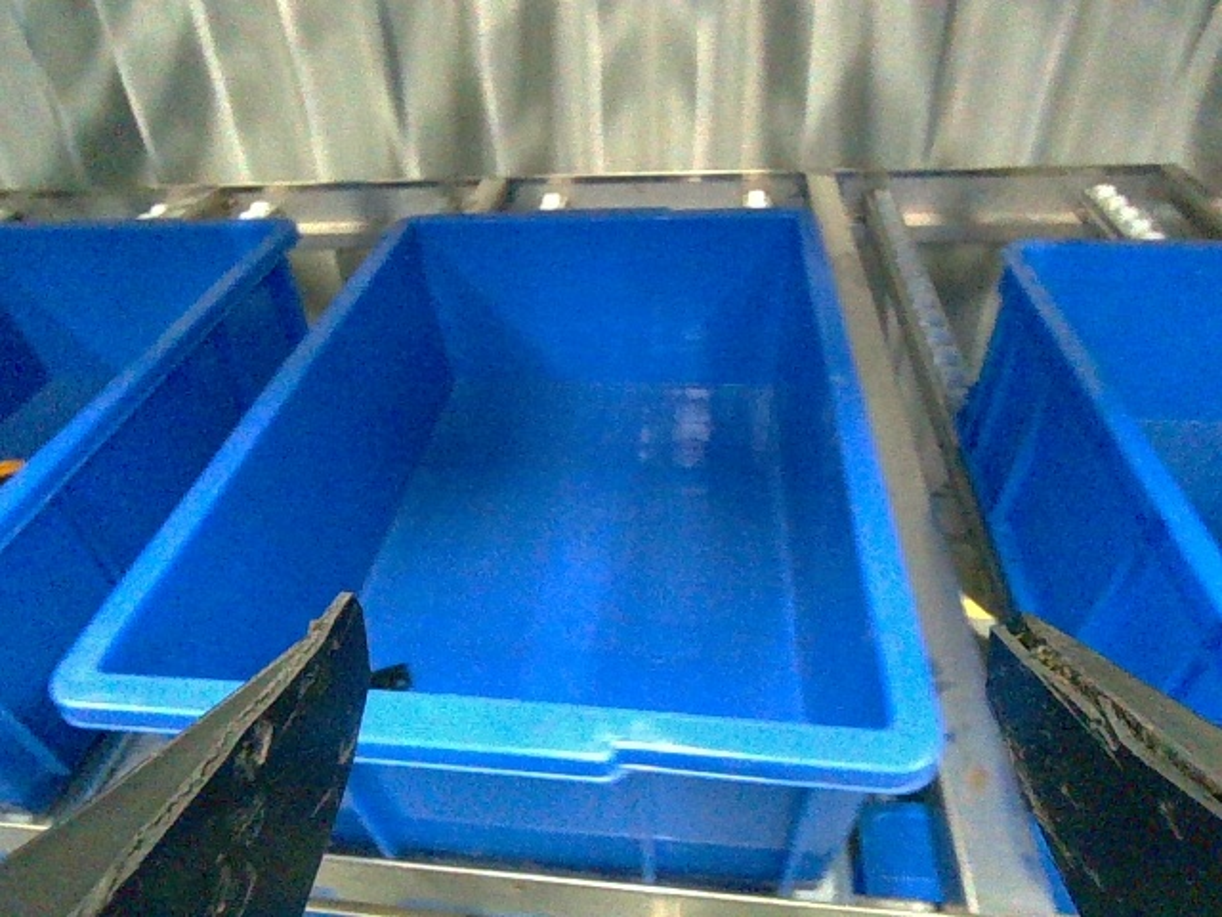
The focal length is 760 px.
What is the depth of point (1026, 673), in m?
0.089
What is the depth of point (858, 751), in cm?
26.1
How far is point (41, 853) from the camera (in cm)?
6.1
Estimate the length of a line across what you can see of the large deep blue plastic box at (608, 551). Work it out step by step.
Actual size: about 35.7 cm
Endpoints: (147, 551), (898, 551)
Size in pixels = 898 - 147 = 751 px
